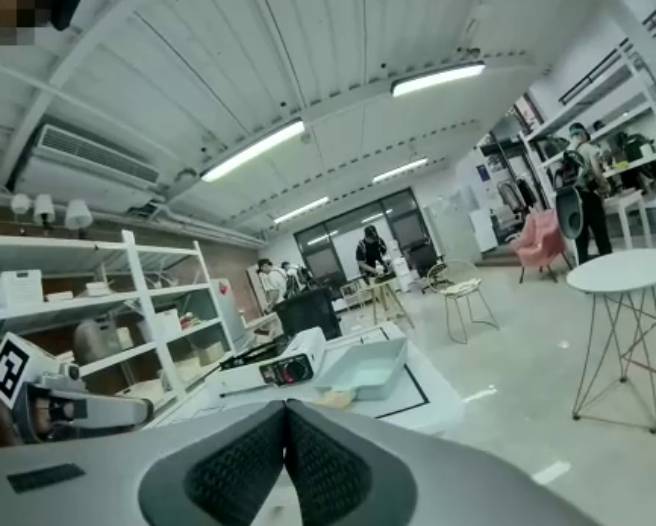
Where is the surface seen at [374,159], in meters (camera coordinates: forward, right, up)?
(4.277, 0.924, 1.961)

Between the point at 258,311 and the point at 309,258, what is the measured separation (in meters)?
1.60

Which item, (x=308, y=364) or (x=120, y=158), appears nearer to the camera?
(x=308, y=364)

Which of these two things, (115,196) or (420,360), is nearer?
(420,360)

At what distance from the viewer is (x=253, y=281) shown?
467.6cm

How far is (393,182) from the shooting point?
16.480ft

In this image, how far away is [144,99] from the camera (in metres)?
1.31

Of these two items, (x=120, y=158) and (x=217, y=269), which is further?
(x=217, y=269)

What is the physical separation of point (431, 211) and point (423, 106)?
8.057ft

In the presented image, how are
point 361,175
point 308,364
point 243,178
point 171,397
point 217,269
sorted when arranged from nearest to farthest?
point 308,364, point 171,397, point 243,178, point 217,269, point 361,175

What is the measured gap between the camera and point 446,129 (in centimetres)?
406.5

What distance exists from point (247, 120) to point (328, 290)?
1970mm

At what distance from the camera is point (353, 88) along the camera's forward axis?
2313 mm

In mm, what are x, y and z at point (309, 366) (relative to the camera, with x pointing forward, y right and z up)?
(526, -40, -251)

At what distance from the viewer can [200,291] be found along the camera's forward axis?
2.42m

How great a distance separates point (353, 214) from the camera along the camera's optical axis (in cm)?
492.0

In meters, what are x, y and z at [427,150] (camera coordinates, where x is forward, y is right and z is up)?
(4.560, 2.129, 2.347)

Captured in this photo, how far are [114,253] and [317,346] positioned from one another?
186.7 cm

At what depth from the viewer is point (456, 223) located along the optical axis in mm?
5043

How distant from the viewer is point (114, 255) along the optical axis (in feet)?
4.61

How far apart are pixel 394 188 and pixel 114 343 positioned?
17.538 ft

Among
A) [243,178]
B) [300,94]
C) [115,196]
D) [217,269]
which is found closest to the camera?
[115,196]

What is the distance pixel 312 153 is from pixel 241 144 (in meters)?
1.28
